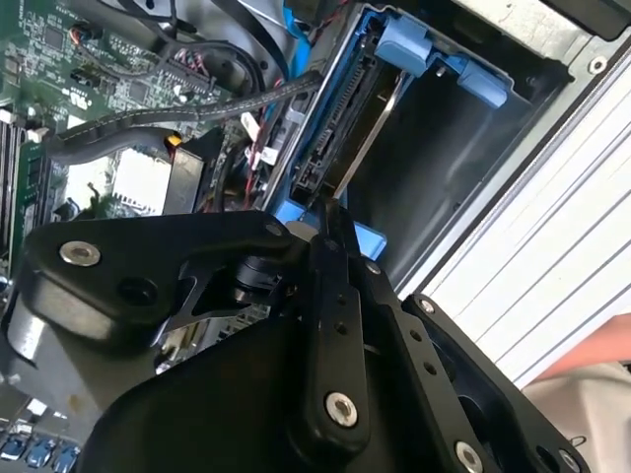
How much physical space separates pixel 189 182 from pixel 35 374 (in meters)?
0.05

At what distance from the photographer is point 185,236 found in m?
0.09

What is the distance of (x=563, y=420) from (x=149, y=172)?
2.191ft

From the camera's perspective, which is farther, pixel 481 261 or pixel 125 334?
pixel 481 261

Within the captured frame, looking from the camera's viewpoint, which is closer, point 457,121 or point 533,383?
point 457,121

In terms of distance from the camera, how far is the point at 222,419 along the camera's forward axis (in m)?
0.06

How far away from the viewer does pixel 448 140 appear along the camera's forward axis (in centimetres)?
19.2

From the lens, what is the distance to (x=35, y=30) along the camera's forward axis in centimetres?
26.3

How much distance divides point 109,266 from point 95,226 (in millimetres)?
13

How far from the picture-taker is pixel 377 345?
0.323 ft

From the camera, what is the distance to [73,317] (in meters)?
0.07

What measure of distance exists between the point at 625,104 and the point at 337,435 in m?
0.32

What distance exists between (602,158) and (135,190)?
36.1cm

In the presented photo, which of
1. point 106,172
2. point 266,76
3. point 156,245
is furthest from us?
point 106,172

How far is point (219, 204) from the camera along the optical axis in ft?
0.81

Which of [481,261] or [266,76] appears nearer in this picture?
[266,76]

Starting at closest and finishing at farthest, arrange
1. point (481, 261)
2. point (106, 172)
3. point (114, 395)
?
point (114, 395)
point (106, 172)
point (481, 261)

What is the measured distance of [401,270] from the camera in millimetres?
178

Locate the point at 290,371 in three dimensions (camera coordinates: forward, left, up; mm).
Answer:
(77, 5, -27)

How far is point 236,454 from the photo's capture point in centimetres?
5.9

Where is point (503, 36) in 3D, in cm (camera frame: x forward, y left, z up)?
(12.5, -6.1, 6.4)

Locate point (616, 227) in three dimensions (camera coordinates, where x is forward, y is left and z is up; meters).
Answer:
(0.318, -0.249, 0.006)

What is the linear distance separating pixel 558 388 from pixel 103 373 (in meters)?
0.74
